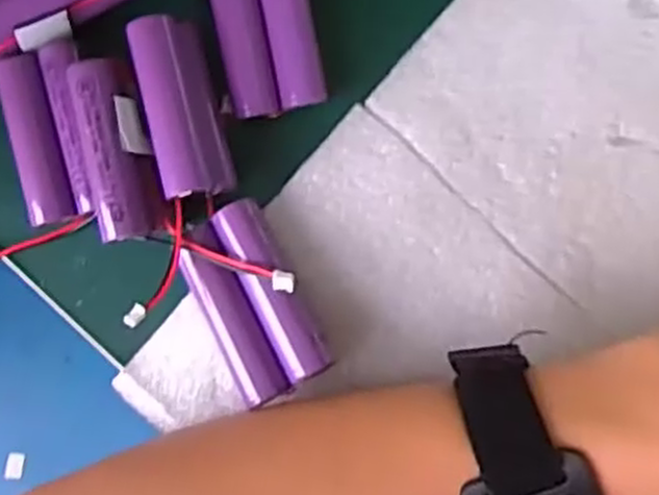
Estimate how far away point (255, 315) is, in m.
0.274
